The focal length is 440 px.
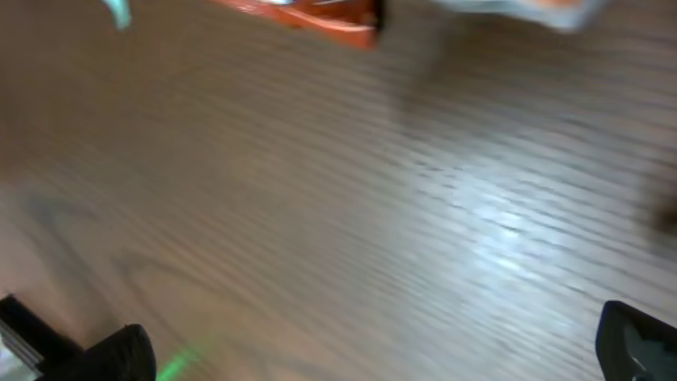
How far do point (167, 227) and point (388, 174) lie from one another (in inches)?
5.51

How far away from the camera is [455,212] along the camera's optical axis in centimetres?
13.0

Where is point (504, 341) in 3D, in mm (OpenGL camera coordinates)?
(53, -48, -138)

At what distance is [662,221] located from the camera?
9.8 centimetres

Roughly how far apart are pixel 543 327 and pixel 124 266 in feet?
0.808

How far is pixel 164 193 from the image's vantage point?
0.217 m

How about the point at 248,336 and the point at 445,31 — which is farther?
the point at 248,336

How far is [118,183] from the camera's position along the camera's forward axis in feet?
0.785

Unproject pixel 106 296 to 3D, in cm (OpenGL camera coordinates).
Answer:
(-16.2, -7.4, -31.7)

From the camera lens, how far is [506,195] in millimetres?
118

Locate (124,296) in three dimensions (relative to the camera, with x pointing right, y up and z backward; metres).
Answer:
(-0.142, -0.070, -0.299)

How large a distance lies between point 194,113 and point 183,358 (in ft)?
0.589

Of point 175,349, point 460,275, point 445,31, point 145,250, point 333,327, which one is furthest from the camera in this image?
point 175,349

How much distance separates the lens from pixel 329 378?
203 millimetres

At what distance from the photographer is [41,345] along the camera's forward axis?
43.2 cm

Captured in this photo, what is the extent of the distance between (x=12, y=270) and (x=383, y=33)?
455mm

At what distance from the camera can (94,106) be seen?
22.1 centimetres

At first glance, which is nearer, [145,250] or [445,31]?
[445,31]

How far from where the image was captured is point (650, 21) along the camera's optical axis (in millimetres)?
86

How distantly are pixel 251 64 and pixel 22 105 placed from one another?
19.3cm

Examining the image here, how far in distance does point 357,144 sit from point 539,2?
7.6 cm

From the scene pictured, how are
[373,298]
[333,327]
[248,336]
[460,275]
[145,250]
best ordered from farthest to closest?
[145,250]
[248,336]
[333,327]
[373,298]
[460,275]
